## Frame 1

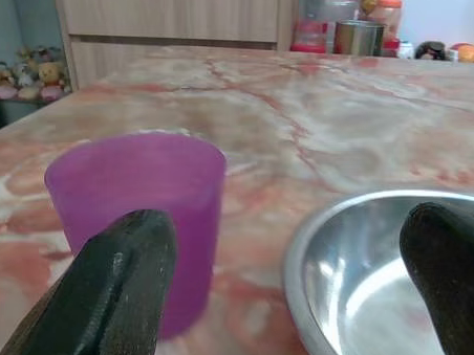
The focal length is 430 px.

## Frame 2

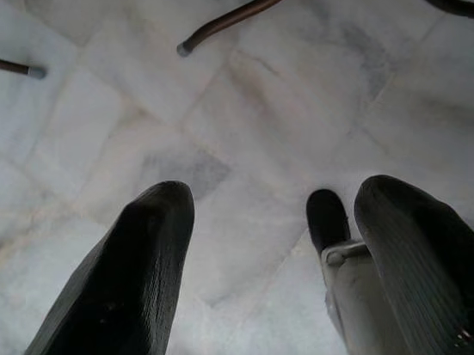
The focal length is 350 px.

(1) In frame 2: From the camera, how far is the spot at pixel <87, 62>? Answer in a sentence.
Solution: The distance from the camera to the spot at pixel <87, 62> is 76.9 cm.
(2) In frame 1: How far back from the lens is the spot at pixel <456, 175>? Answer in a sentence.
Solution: By my estimate, the spot at pixel <456, 175> is 36.4 cm from the camera.
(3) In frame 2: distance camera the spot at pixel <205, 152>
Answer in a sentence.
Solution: From the lens, the spot at pixel <205, 152> is about 69.5 cm away.
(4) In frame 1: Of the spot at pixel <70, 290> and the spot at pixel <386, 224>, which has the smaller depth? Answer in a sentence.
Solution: Checking the spot at pixel <70, 290> against the spot at pixel <386, 224>, the one with less depth is the spot at pixel <70, 290>.
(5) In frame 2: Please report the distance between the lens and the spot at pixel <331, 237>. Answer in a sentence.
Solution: The estimated depth of the spot at pixel <331, 237> from the camera is 60.0 cm.
